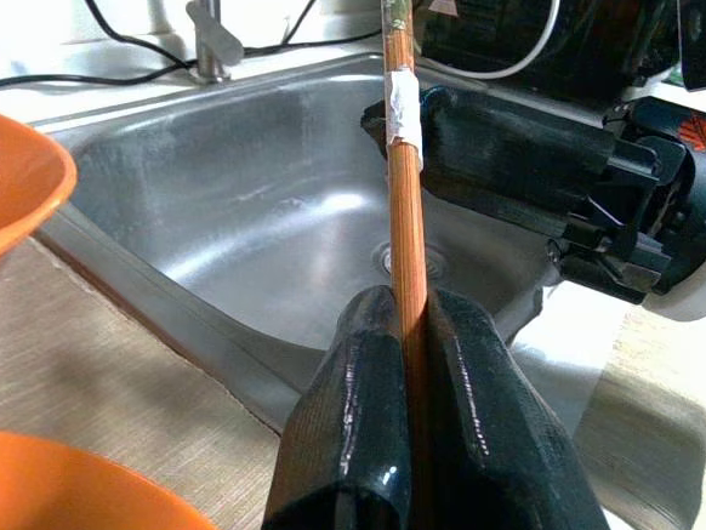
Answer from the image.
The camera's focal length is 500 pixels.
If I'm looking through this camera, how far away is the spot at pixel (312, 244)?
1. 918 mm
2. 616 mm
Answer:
2
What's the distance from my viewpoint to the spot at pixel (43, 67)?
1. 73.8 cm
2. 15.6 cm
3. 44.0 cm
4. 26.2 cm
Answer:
3
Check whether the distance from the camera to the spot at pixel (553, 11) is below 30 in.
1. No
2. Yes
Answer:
2
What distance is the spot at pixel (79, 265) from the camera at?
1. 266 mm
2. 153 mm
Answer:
1
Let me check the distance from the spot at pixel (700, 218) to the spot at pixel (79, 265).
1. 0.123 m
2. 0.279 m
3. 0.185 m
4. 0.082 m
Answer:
2
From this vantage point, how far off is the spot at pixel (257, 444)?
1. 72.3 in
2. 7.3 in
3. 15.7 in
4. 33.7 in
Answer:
2
